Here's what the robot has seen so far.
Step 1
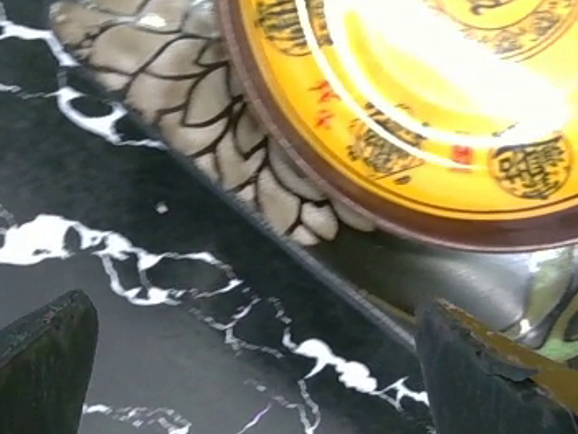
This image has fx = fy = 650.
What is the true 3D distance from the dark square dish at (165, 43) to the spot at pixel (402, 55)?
2.6 inches
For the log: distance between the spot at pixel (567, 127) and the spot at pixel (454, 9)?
1.8 inches
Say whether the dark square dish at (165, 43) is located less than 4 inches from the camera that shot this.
No
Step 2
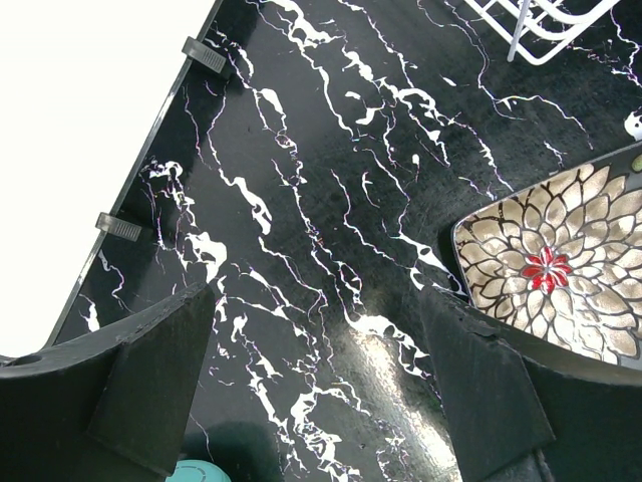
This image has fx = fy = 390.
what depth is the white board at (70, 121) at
11.0 inches
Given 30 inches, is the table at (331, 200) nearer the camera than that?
Yes
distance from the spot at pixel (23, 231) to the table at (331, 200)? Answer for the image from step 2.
8.9 inches
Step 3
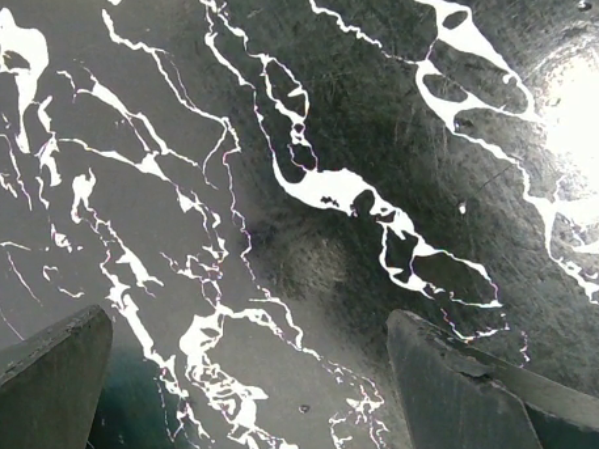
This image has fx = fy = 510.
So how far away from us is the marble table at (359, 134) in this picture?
6.8 inches
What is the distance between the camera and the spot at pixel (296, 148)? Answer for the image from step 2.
11.8 inches
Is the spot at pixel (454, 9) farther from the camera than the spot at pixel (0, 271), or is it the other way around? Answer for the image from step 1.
The spot at pixel (0, 271)
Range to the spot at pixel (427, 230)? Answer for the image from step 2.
10.8 inches
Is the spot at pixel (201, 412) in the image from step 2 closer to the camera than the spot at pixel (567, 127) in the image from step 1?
No
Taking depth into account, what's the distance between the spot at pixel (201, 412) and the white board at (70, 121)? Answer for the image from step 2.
9.4 inches
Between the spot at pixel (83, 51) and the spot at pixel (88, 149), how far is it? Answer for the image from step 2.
2.6 inches
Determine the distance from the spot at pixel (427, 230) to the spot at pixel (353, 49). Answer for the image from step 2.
5.8 inches
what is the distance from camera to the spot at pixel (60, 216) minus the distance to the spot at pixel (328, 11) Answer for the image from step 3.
1.6 inches
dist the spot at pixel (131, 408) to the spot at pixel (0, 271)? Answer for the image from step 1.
2.5 inches
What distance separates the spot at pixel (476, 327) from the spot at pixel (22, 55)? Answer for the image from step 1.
6.1 inches
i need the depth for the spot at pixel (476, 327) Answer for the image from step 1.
4.9 inches
